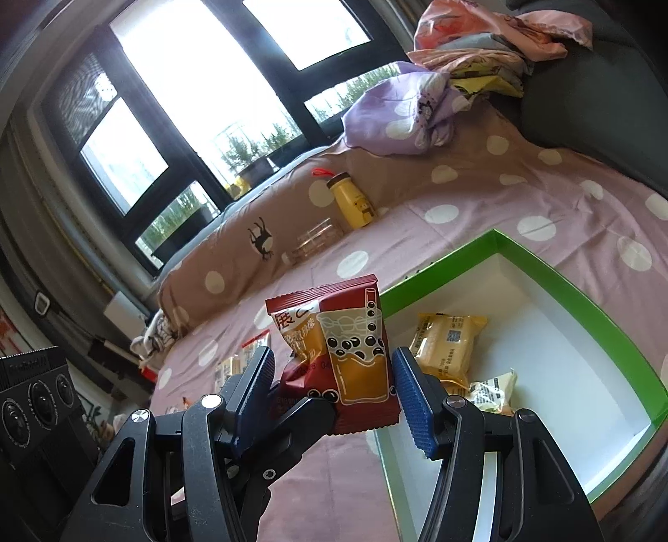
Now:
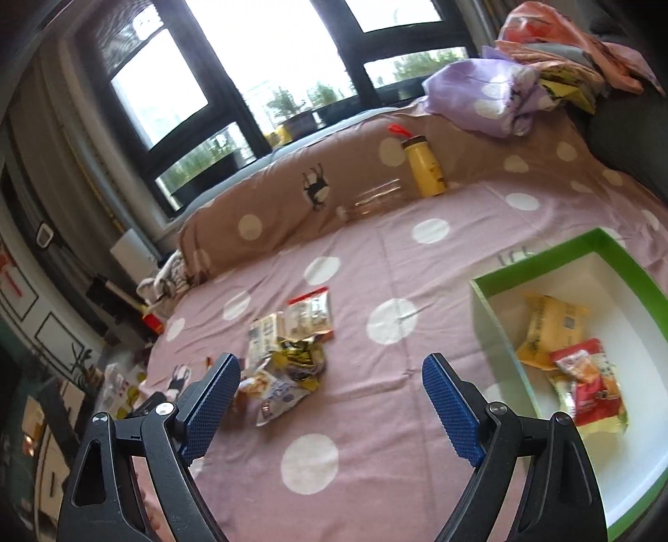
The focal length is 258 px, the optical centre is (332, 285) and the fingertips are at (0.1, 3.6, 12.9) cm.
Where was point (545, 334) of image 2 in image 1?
[423, 352]
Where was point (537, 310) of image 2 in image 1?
[421, 329]
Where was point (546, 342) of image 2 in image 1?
[423, 360]
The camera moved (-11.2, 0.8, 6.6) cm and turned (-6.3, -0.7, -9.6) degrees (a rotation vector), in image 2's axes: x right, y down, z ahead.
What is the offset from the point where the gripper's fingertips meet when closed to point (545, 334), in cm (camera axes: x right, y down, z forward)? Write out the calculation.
In image 1: (423, 352)
Lens distortion: too large to triangulate
Depth ≈ 17.1 cm
Right of the camera ≈ 19.4 cm
Down from the camera ≈ 4.5 cm
Offset = (right, down, depth) - fingertips = (19.4, 4.5, 17.1) - (0.1, 3.6, 12.9) = (19.3, 0.9, 4.2) cm
If I closed now, would that point be between the fingertips? no
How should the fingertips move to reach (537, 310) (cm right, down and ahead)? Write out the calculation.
In image 1: (421, 329)
Lens distortion: too large to triangulate
Depth ≈ 19.2 cm
Right of the camera ≈ 20.1 cm
Down from the camera ≈ 2.4 cm
Offset = (right, down, depth) - fingertips = (20.1, 2.4, 19.2) - (0.1, 3.6, 12.9) = (20.0, -1.2, 6.3) cm
If I closed now, would that point be between the fingertips? no
